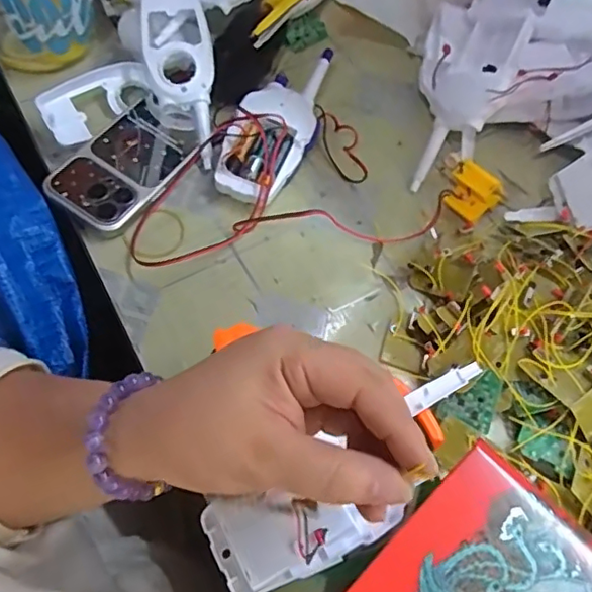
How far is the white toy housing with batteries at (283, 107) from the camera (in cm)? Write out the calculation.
Edges: (325, 49), (253, 203)
Actual size ~ 14.6 cm
Size in the image = sqrt((325 - 253)**2 + (203 - 49)**2) = 170 px
Focal length ~ 570 px
Distance from the camera = focal length * actual size / size in the image = 570 * 14.6 / 170 = 49.0 cm
